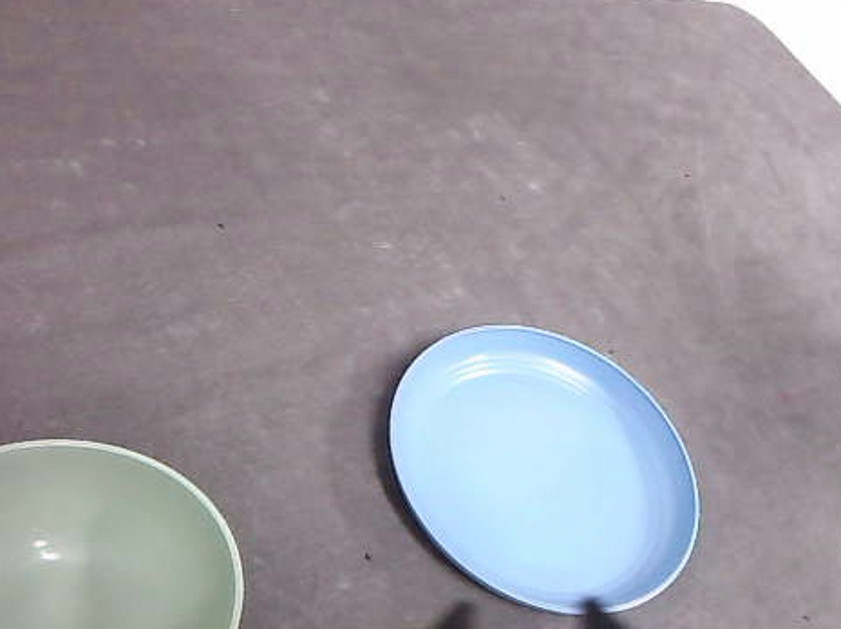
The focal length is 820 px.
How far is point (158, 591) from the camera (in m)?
0.371
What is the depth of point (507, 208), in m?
0.651
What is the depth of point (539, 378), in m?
0.548
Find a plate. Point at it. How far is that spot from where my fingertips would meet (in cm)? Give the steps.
Where the fingertips would meet: at (537, 624), depth ≈ 12.3 cm
Plate: at (541, 465), depth ≈ 50.5 cm
Ahead = object depth - fingertip depth = 50.5 - 12.3 = 38.2 cm
Right of the fingertips ≈ 0.6 cm
Down from the fingertips ≈ -0.6 cm
Distance = √(ahead² + right² + down²) = √(38.2² + 0.6² + (-0.6)²) = 38.2 cm
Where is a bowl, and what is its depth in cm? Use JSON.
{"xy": [69, 606], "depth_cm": 36.4}
